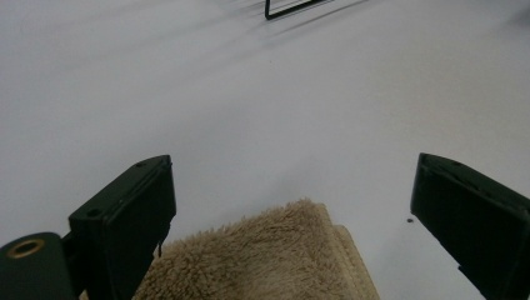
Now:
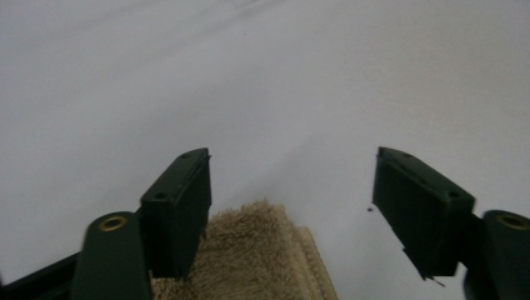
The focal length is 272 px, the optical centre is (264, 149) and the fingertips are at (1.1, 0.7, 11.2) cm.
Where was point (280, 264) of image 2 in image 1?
[324, 254]
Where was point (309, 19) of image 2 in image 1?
[325, 52]
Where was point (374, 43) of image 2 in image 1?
[382, 73]
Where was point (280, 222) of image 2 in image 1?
[323, 217]
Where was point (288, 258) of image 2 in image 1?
[331, 249]
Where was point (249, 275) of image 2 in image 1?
[297, 265]
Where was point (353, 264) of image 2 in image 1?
[390, 264]
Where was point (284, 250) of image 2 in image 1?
[327, 242]
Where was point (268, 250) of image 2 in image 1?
[312, 242]
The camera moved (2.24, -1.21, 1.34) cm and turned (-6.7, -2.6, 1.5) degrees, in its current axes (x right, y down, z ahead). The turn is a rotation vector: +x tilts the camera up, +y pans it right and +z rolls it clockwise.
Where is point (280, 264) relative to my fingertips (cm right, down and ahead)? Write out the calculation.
Match in image 1: (324, 254)
Lens distortion: small
Without the rotation = (324, 254) rotated by (6.7, 2.6, -1.5) degrees = (337, 218)
Disparity in x = 337 - 280 = 57 px
Pixels from centre = 337 - 264 = 73 px
Depth = (focal length * move right - pixels from centre * move ahead) / disparity = (272 * 2.24 - 73 * 1.34) / 57 = (609.28 - 97.82) / 57 = 511.46 / 57 = 9.0 cm
Right of the camera = (x - centre x) * depth / focal length = (280 - 264) * 9.0 / 272 = 0.5 cm
Down from the camera = (y - centre y) * depth / focal length = (264 - 149) * 9.0 / 272 = 3.8 cm
Offset = (right, down, depth) - fingertips = (0.5, 3.8, 9.0) - (1.1, 0.7, 11.2) = (-0.6, 3.1, -2.2) cm
Would closing now pinch that exact spot? no
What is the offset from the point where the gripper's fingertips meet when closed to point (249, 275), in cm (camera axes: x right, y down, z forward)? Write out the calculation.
Match in image 1: (297, 265)
Lens distortion: small
Without the rotation = (297, 265) rotated by (6.7, 2.6, -1.5) degrees = (311, 229)
Disparity in x = 311 - 249 = 62 px
Pixels from centre = 311 - 264 = 47 px
Depth = (focal length * move right - pixels from centre * move ahead) / disparity = (272 * 2.24 - 47 * 1.34) / 62 = (609.28 - 62.98) / 62 = 546.3 / 62 = 8.8 cm
Right of the camera = (x - centre x) * depth / focal length = (249 - 264) * 8.8 / 272 = -0.5 cm
Down from the camera = (y - centre y) * depth / focal length = (275 - 149) * 8.8 / 272 = 4.1 cm
Offset = (right, down, depth) - fingertips = (-0.5, 4.1, 8.8) - (1.1, 0.7, 11.2) = (-1.6, 3.4, -2.4) cm
Would closing now pinch that exact spot? no
